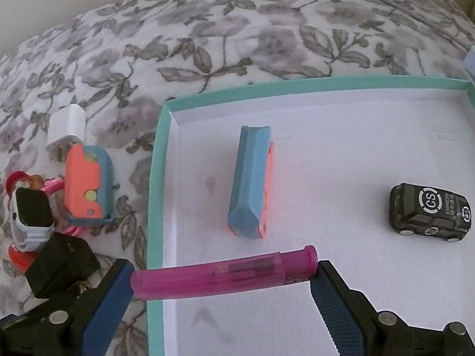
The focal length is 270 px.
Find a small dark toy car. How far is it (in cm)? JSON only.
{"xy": [429, 211], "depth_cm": 13.2}
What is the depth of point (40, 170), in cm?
25.3
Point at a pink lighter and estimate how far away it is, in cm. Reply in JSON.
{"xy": [277, 268], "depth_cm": 10.2}
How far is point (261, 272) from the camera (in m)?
0.102
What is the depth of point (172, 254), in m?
0.185
